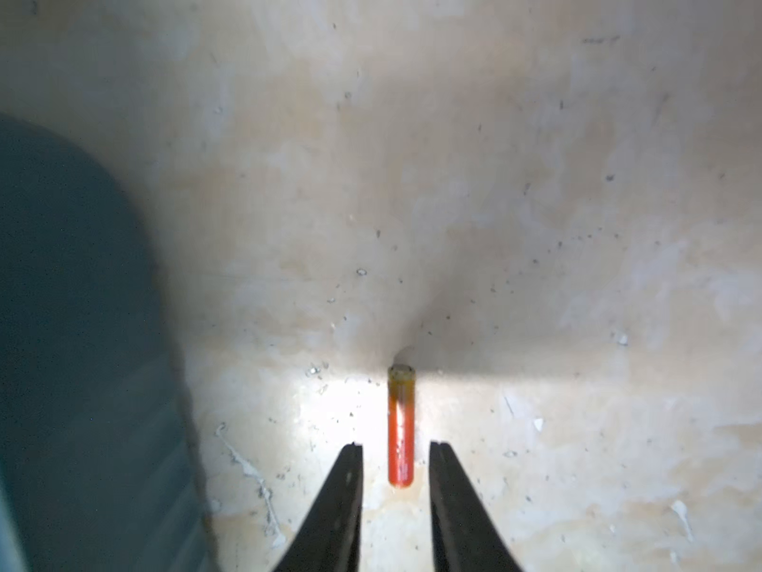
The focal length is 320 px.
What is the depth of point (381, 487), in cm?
13.1
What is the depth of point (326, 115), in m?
0.109
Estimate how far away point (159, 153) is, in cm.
11.1
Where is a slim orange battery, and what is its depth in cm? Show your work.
Pixel: (402, 376)
Edges: (399, 487), (402, 365)
Apparent span = √((402 − 399)² + (487 − 365)²) = 122 px
Real span ≈ 4.4 cm
Distance from the camera = focal length × real span / apparent span = 320 × 4.4 / 122 = 11.5 cm
